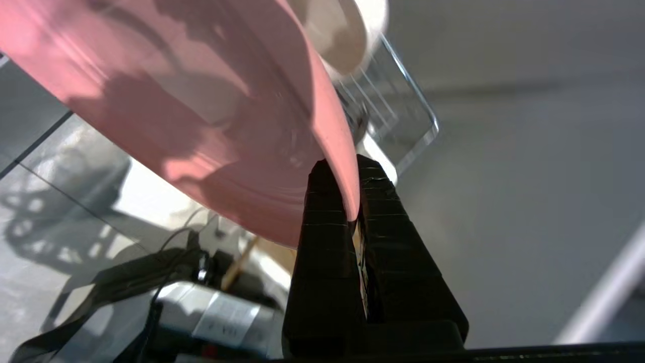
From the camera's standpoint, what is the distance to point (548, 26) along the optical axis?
11.43 inches

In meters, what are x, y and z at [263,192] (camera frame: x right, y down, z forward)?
(-0.035, 0.006, 0.204)

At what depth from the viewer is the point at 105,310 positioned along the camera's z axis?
1.924 ft

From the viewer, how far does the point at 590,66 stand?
11.34 inches

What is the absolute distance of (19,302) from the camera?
0.75 meters

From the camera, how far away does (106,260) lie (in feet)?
2.61

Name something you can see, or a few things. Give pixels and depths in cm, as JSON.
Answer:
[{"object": "round pink plastic plate", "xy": [201, 111], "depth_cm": 19.4}]

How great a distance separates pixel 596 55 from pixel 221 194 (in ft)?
1.08

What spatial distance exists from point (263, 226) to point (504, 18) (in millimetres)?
301

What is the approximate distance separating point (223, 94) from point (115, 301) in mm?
586

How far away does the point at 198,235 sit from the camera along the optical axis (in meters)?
0.84

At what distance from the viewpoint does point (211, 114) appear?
0.634 ft

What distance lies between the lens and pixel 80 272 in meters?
0.78

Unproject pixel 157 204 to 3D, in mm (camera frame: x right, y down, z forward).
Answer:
(-395, 52, 805)

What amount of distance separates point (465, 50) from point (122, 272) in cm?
84.0

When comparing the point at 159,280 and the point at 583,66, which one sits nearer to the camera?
the point at 583,66

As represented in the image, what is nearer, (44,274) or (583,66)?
(583,66)

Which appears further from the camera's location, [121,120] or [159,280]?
[159,280]
